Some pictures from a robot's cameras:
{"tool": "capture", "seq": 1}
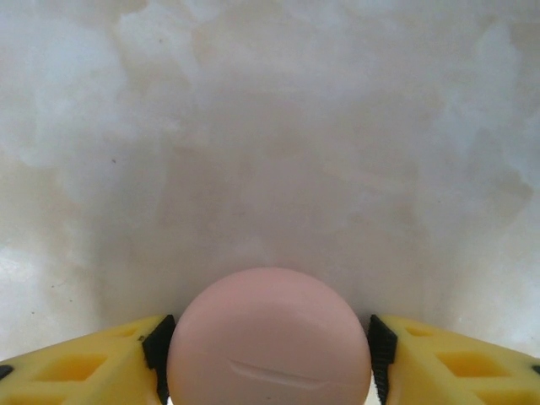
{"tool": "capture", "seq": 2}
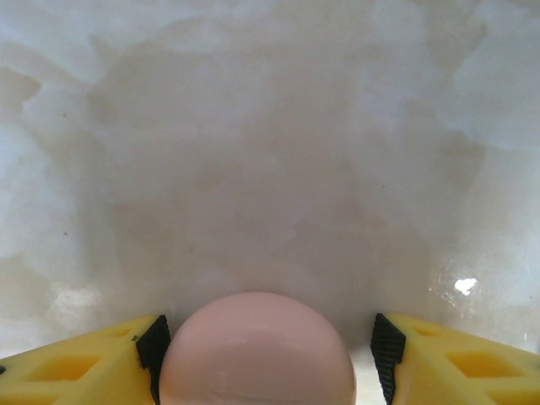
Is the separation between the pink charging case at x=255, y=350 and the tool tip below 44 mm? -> yep
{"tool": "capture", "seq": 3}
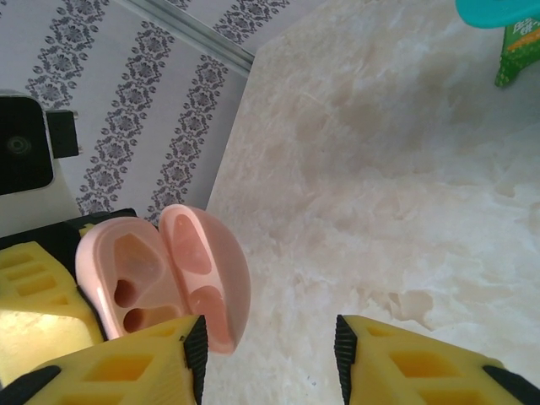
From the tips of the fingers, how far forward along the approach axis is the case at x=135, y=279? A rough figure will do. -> about 10 mm
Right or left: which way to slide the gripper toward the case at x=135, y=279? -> left
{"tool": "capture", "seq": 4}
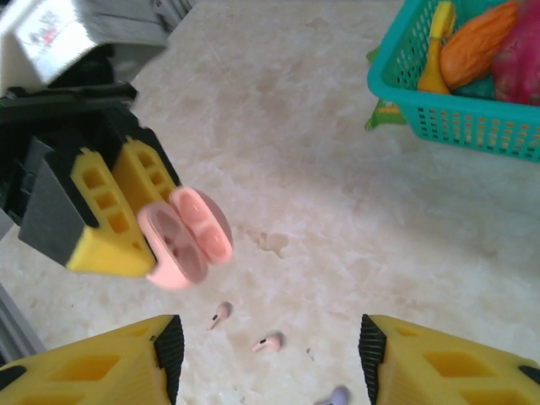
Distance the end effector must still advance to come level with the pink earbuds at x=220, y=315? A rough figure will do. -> about 214 mm
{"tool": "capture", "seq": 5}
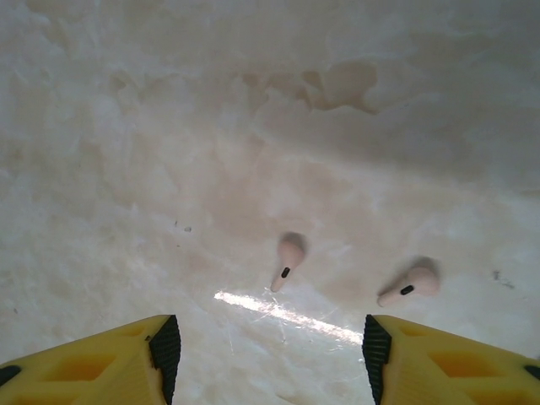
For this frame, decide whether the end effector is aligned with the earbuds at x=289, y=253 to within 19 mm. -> nope
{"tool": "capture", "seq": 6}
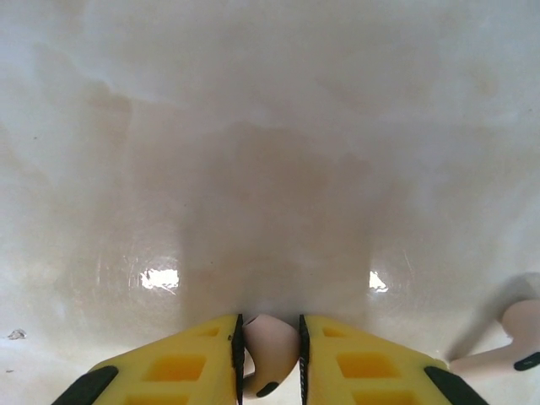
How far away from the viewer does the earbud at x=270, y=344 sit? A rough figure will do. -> about 87 mm
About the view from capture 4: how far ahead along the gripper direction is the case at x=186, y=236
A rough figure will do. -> about 83 mm
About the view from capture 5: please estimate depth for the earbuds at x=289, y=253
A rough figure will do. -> about 199 mm
